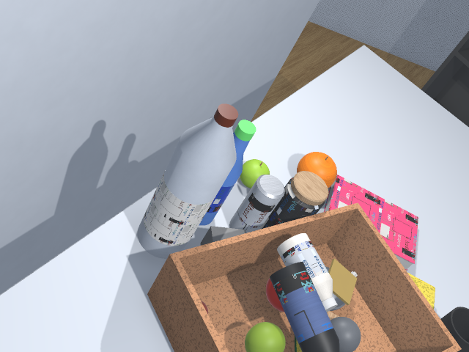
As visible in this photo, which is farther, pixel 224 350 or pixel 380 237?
pixel 380 237

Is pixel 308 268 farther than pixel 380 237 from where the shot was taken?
No

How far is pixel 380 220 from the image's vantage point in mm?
1236

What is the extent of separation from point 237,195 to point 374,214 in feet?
0.970

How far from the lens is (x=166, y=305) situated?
2.959 feet

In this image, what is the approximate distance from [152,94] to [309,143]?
0.367m

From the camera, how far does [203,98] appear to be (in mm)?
1563

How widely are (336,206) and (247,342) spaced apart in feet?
1.361

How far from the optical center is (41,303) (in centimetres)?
87.5

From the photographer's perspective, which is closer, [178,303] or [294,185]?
[178,303]

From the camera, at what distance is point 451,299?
120.6 centimetres

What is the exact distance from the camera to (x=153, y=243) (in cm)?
98.0

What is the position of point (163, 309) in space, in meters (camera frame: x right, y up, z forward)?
(-0.109, -0.203, 0.914)

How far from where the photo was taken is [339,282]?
3.401 ft

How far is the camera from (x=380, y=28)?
10.930ft

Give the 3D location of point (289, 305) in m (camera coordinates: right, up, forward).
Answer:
(0.082, -0.191, 0.884)

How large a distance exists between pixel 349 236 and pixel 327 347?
30.2 cm
